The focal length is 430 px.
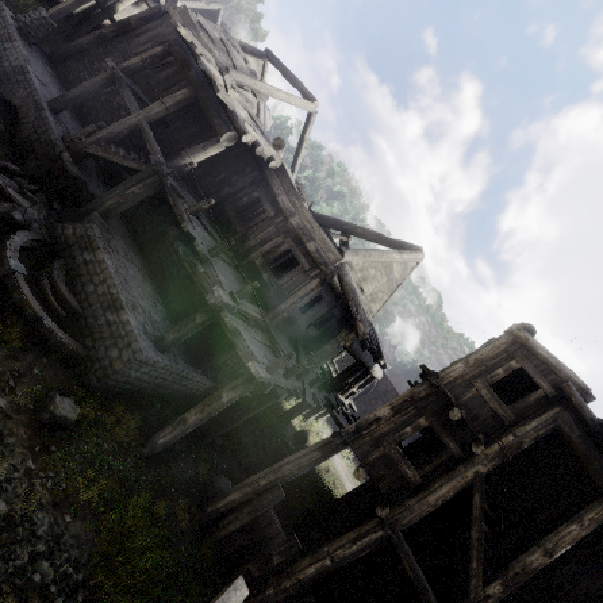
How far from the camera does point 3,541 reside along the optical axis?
7.44 m

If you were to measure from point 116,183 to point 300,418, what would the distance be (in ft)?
40.5

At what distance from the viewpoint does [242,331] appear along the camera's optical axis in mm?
11380

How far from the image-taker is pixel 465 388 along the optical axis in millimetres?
10944

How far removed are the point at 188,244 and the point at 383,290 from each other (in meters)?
9.04

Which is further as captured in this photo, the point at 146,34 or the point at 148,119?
the point at 146,34

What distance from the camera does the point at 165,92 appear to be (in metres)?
17.5

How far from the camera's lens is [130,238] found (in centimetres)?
1514

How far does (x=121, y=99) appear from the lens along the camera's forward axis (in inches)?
697

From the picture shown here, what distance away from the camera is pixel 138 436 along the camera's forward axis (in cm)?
1120

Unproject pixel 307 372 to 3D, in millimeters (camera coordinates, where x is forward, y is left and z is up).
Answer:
(12935, -237, -2098)

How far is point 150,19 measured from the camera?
18808mm

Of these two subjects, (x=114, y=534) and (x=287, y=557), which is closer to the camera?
(x=114, y=534)

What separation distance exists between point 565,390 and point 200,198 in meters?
12.6

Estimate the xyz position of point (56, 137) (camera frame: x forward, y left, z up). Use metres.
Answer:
(13.88, 7.37, 5.01)

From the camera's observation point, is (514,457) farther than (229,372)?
No

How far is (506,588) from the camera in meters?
9.35

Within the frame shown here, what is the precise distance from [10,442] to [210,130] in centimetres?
1201

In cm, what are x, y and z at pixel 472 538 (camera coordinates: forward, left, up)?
(982, -402, -552)

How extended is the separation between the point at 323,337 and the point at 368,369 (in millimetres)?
3156

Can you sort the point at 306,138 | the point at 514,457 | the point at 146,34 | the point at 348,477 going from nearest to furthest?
the point at 514,457, the point at 146,34, the point at 306,138, the point at 348,477

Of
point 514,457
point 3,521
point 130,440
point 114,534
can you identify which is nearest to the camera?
point 3,521

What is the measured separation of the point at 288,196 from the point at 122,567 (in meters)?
11.0
